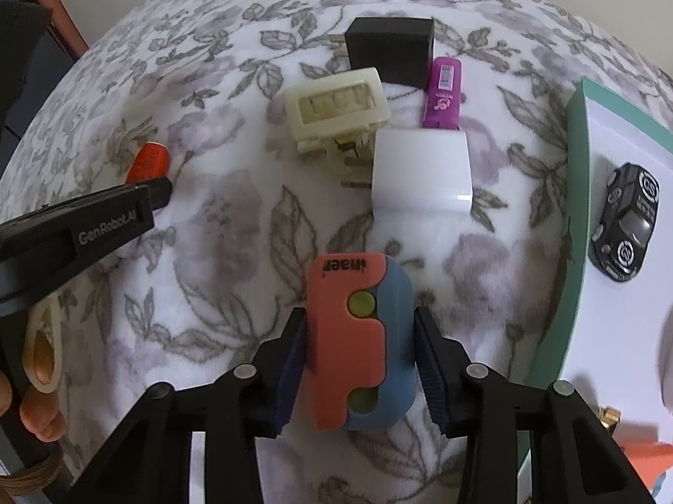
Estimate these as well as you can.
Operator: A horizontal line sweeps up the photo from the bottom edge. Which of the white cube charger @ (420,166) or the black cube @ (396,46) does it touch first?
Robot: the white cube charger
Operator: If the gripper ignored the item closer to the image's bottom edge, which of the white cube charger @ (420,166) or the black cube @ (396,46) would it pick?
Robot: the black cube
